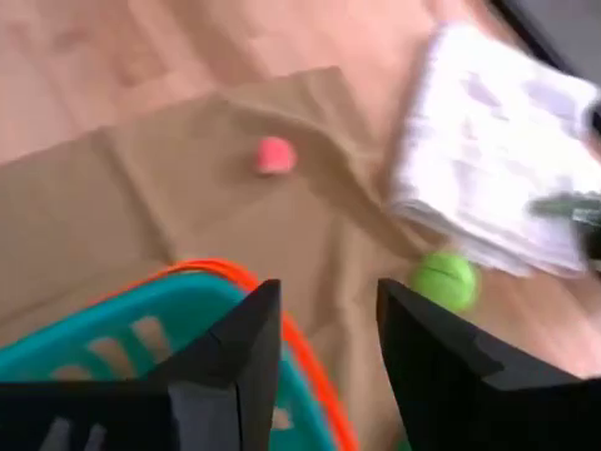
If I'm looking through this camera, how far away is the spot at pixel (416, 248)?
~14.1 inches
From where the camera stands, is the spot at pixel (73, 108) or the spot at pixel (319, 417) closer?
the spot at pixel (319, 417)
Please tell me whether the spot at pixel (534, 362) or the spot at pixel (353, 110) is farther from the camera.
the spot at pixel (353, 110)
